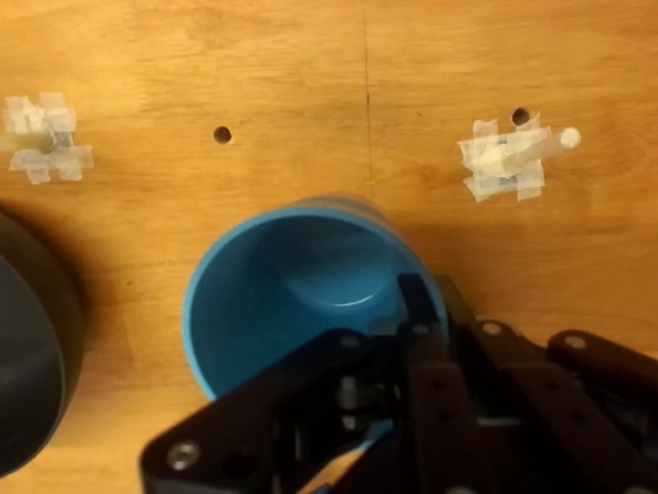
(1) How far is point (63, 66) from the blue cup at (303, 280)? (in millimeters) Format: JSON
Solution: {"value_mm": 176}
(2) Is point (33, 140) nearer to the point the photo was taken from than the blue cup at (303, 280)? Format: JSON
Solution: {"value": false}
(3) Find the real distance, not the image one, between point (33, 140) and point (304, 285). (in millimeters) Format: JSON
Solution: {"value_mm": 162}
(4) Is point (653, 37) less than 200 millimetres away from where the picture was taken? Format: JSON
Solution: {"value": false}
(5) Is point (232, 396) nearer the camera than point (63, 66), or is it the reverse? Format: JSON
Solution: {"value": "point (232, 396)"}
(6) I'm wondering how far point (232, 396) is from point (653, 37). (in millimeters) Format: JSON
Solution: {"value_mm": 269}
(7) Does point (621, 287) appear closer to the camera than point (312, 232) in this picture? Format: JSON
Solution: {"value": false}
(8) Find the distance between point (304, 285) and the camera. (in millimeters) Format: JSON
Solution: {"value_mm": 226}
